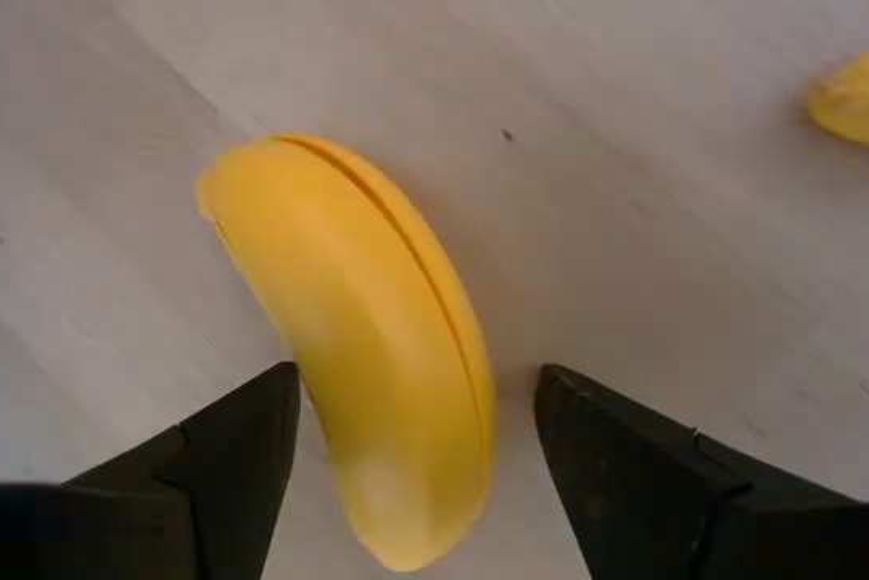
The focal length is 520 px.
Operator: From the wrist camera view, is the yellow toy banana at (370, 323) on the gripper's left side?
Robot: Yep.
